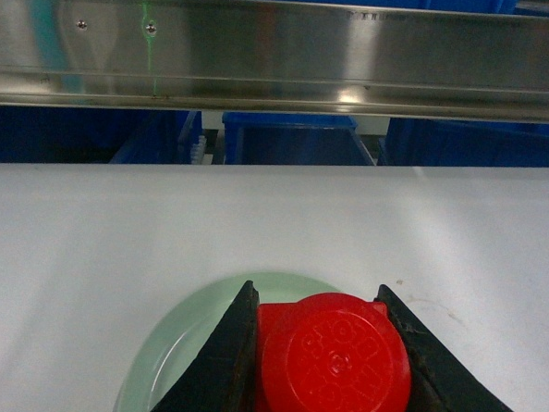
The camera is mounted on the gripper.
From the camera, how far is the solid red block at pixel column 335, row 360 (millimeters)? 68 mm
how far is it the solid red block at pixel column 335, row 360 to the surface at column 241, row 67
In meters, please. 0.311 m
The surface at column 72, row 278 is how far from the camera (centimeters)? 30.9 cm
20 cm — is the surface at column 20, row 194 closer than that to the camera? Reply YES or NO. NO
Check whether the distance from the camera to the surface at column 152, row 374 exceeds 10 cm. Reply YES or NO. YES
